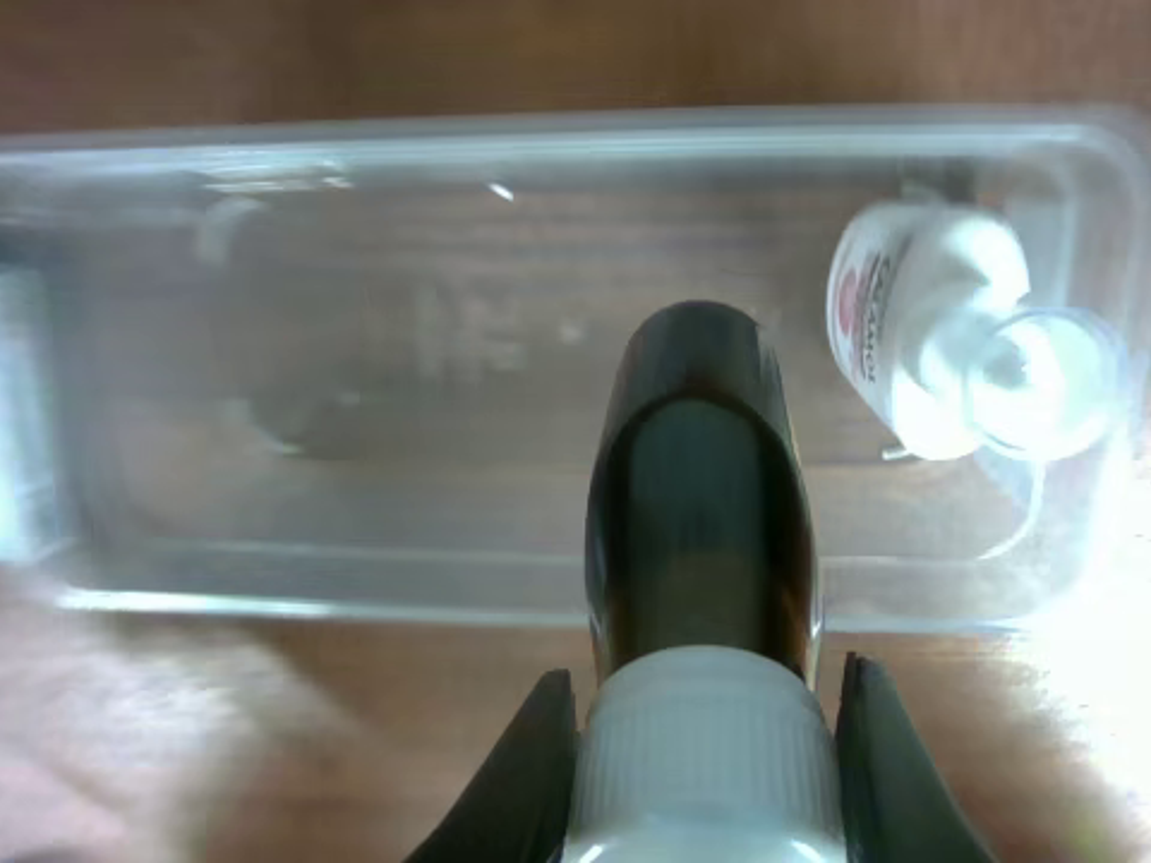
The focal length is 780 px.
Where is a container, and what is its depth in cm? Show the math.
Location: (296, 322)
Opposite edges: (537, 118), (537, 622)
Span in the image = 622 - 118 = 504 px
Physical span: about 20.2 cm
Depth = focal length * physical span / span in the image = 780 * 20.2 / 504 = 31.3 cm
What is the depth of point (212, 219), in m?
0.292
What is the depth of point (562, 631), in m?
0.336
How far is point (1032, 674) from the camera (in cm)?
32.5
